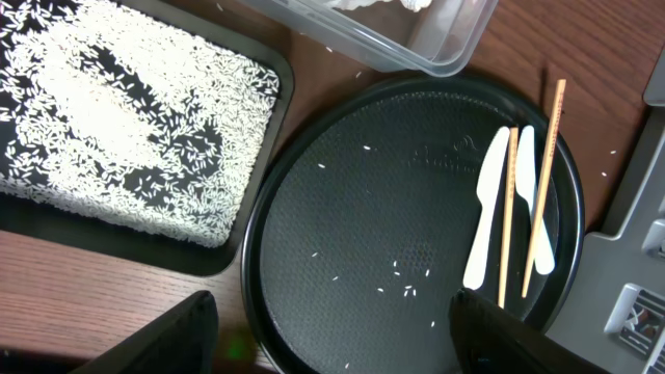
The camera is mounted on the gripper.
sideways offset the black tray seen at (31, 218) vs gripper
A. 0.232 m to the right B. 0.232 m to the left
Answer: B
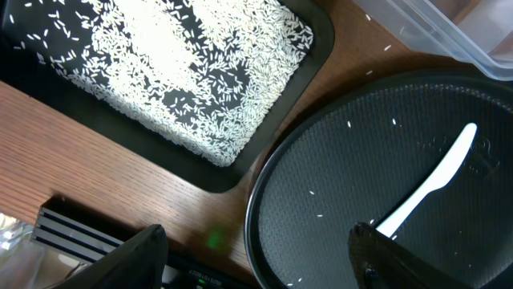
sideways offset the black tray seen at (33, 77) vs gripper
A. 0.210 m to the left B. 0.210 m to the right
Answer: A
